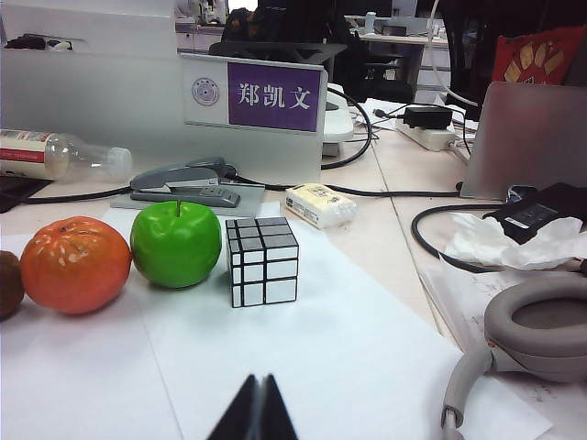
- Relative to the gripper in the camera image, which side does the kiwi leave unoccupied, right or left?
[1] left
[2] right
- 2
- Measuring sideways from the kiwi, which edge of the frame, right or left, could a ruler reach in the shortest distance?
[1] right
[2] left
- 2
